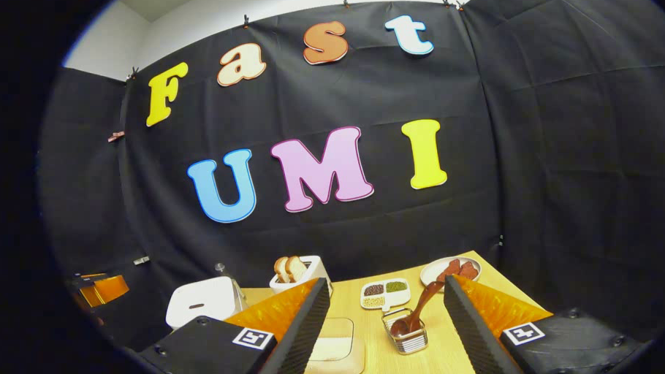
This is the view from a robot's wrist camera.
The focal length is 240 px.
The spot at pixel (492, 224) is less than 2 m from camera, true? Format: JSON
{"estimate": true}
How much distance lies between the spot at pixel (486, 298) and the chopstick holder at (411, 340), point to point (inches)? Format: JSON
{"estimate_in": 16.0}
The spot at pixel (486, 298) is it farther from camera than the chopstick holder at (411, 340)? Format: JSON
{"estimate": false}
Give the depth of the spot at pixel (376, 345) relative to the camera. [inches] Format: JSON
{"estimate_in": 17.6}
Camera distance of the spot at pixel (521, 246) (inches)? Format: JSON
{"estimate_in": 31.1}
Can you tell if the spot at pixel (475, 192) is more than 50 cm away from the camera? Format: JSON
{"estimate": true}
